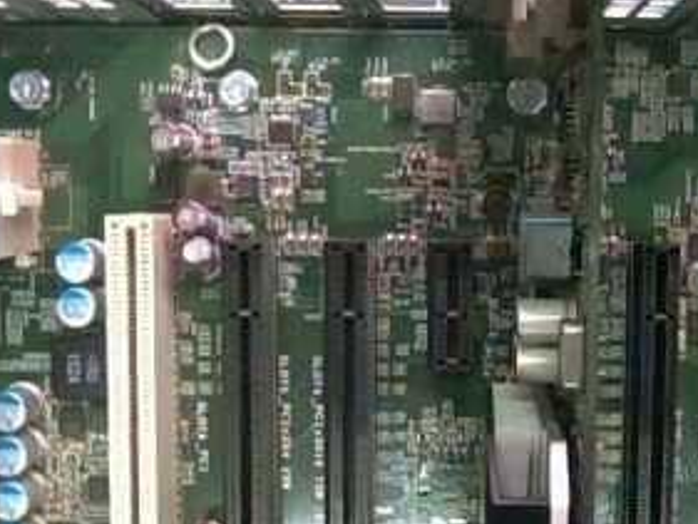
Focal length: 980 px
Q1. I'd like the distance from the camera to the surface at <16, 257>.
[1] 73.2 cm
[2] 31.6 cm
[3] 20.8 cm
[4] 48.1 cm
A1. 3

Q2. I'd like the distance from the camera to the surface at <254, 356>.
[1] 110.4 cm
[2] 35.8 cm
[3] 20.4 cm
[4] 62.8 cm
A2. 3

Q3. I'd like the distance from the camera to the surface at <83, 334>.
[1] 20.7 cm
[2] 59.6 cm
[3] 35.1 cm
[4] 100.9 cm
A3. 1

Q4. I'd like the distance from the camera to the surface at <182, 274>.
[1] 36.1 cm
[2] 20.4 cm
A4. 2

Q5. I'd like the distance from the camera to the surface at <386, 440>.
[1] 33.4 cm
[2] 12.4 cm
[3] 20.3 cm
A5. 3

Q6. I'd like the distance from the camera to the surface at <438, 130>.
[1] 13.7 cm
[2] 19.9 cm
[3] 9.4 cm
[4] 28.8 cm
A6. 2

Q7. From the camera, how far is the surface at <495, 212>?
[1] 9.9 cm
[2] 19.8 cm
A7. 2

